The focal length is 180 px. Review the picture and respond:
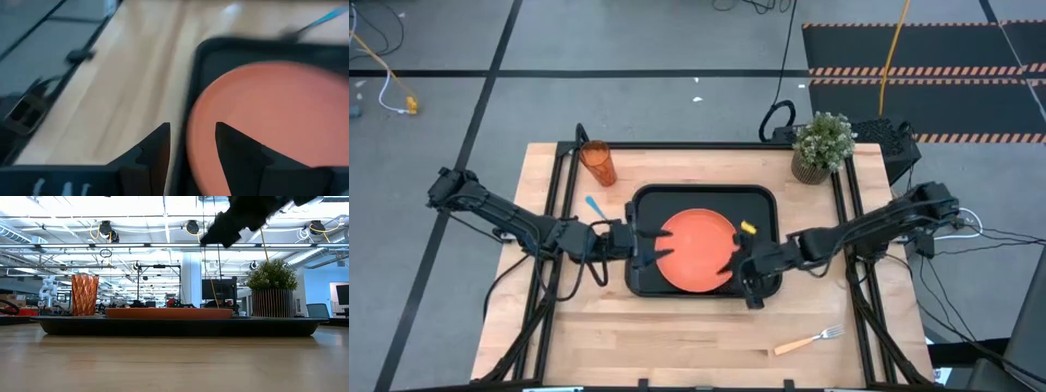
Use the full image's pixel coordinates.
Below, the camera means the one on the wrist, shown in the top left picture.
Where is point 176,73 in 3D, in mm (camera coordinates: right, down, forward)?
(1, -48, 325)

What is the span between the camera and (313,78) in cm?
25.4

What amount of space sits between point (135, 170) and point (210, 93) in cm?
21.9

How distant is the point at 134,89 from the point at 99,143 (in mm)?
106

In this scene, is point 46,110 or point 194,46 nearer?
point 46,110

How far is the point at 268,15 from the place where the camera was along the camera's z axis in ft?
1.346

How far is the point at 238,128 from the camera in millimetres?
243

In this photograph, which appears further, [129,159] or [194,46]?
[194,46]

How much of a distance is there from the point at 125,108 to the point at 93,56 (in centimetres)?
16.3

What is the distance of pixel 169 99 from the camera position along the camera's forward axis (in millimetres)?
292

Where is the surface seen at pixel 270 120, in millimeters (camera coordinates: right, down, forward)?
(133, 30, 245)

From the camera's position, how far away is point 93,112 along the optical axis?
0.288m

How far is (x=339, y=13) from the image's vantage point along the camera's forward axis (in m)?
0.391

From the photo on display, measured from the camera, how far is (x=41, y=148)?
26.0 cm

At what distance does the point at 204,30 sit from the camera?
0.393 m

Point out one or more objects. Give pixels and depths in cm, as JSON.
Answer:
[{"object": "plate", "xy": [273, 120], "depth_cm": 24.5}]

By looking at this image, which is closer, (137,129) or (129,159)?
(129,159)

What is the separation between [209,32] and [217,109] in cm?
21.2
